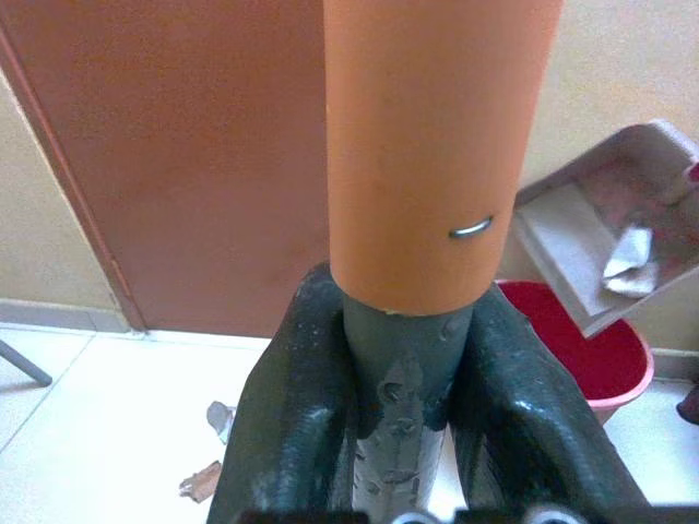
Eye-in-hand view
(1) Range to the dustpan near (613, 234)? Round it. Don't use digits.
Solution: Twenty-nine inches
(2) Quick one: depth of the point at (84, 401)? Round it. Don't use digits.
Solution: Thirty-eight inches
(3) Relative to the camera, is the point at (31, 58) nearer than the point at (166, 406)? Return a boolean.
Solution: True
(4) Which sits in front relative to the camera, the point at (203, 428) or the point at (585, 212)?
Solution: The point at (585, 212)
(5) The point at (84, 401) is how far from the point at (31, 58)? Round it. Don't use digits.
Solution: Twenty-seven inches
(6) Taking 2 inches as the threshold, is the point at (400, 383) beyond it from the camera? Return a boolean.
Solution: True
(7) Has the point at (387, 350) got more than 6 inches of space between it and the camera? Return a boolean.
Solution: False
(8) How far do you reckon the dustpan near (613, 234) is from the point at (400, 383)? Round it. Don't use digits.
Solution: Thirty-one inches
